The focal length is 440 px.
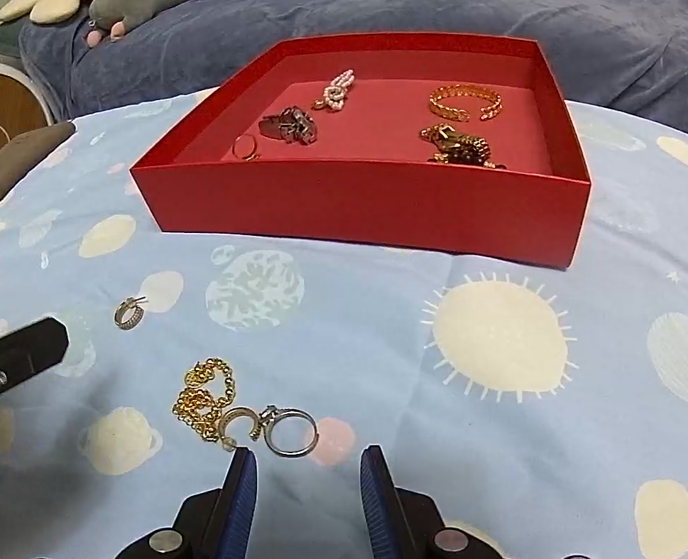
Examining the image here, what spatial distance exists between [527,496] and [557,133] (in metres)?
0.207

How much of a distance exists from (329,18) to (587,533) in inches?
34.03

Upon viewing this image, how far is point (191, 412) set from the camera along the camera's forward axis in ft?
0.548

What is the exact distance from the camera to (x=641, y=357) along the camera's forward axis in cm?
15.8

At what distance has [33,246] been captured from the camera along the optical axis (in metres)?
0.288

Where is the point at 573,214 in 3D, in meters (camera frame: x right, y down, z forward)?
(0.100, -0.031, 0.172)

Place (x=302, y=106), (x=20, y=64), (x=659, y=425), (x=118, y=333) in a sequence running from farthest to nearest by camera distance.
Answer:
(x=20, y=64) > (x=302, y=106) > (x=118, y=333) > (x=659, y=425)

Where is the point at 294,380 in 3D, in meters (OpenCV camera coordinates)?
(-0.020, 0.041, 0.173)

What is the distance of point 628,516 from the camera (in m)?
0.114

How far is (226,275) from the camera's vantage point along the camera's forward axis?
22.3 cm

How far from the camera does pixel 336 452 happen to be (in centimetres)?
14.9

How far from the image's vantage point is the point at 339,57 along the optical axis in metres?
0.378

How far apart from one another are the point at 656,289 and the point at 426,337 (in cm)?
12.8

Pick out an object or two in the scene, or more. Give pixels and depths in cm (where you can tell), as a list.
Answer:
- small hoop earring (129,311)
- gold bracelet (468,101)
- gold chain (202,402)
- dark notebook (3,182): 38.5 cm
- red tray (362,210): 20.8 cm
- silver ring (295,434)

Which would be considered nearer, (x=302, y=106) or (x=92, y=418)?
(x=92, y=418)

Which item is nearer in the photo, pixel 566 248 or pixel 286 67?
pixel 566 248

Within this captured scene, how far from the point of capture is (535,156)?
0.872 ft
